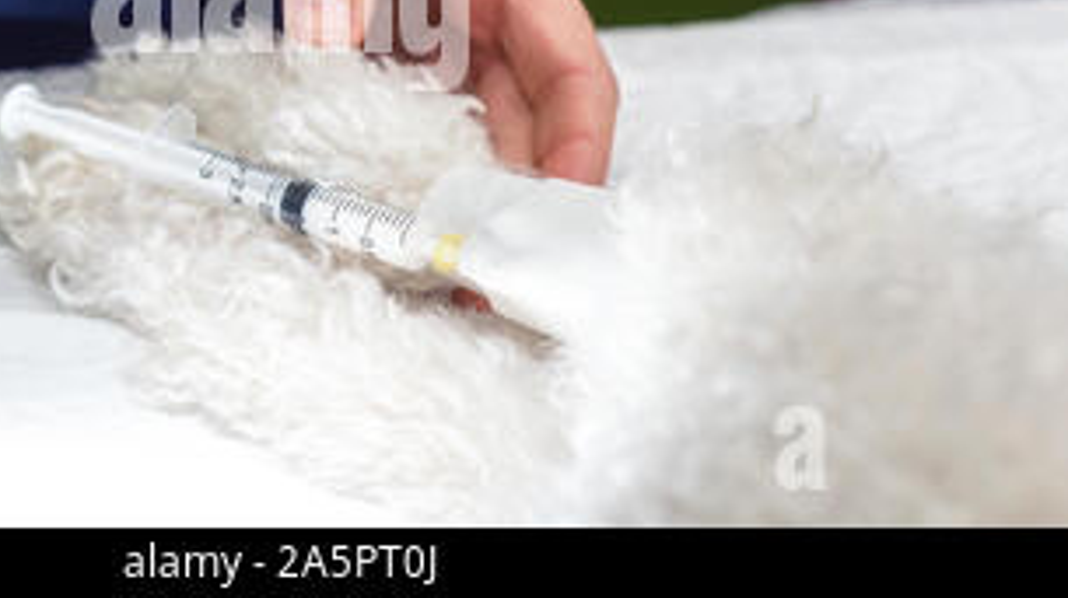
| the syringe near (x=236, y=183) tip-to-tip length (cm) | 10 |
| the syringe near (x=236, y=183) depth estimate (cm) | 63 |
